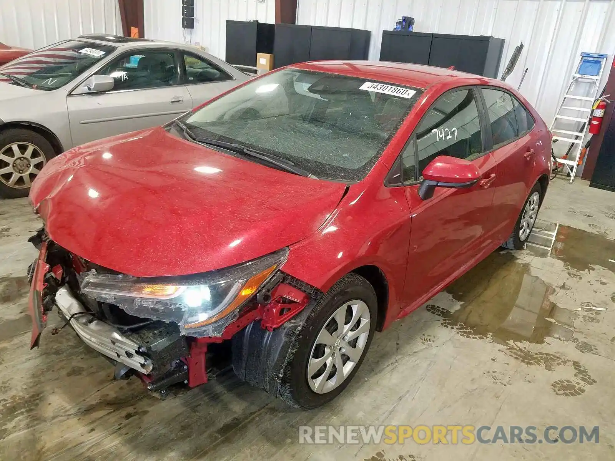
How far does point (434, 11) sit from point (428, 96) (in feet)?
17.5

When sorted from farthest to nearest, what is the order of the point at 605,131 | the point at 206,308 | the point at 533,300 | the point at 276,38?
the point at 276,38
the point at 605,131
the point at 533,300
the point at 206,308

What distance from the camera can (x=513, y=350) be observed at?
2.63 meters

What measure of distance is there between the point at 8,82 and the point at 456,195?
404 cm

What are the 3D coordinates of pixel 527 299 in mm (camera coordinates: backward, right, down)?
(-3199, 1505, 473)

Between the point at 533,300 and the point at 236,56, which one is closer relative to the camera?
the point at 533,300

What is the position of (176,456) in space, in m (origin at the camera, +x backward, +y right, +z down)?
(-1.79, -0.50, 0.87)

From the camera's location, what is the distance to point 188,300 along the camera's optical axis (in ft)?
5.05

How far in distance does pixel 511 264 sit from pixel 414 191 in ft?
6.42

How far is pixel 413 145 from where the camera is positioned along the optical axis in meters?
2.17

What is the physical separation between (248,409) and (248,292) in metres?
0.73

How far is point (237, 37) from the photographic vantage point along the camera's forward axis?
317 inches

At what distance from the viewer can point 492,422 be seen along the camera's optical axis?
6.93 feet

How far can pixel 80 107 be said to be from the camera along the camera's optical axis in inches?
159

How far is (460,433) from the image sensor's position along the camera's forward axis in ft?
6.70

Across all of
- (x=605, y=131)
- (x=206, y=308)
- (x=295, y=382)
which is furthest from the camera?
(x=605, y=131)

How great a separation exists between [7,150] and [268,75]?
2.44 meters

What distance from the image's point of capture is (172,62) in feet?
15.2

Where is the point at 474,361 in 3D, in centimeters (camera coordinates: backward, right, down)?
(-251, 90, 70)

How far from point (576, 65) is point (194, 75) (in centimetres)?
493

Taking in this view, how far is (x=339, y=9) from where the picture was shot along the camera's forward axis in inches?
300

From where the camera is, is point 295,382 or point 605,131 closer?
point 295,382

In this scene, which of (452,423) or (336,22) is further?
(336,22)
